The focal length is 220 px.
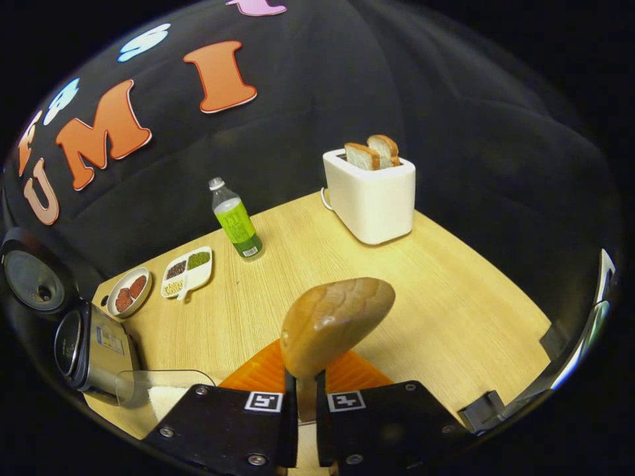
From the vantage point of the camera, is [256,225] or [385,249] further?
[256,225]

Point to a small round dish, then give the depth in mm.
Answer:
(129, 293), 402 mm

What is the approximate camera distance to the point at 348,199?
381mm

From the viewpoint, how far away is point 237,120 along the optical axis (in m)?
0.46

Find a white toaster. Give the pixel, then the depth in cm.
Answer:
(370, 198), 33.1 cm

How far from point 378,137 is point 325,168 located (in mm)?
147

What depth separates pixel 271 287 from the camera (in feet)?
1.22

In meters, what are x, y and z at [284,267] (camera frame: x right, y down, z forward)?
(-0.064, 0.066, 0.408)

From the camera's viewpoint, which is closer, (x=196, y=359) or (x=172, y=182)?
(x=196, y=359)

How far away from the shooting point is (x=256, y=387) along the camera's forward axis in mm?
72

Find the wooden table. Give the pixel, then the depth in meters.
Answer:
[440,311], 0.260 meters

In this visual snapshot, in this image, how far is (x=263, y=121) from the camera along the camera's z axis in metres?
0.49

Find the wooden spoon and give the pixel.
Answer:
[337, 322]

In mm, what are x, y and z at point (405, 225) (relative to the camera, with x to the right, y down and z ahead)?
(170, -27, 381)

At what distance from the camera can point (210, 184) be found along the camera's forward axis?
345 mm

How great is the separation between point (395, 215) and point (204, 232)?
0.57 meters

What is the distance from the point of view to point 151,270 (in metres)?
0.50

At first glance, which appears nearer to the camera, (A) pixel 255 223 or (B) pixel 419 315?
(B) pixel 419 315

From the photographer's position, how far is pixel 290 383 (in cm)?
7.8

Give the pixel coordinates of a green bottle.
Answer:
[235,221]

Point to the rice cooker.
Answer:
(92, 350)

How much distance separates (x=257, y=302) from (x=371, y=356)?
0.22m

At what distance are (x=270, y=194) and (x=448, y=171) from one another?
0.59 meters
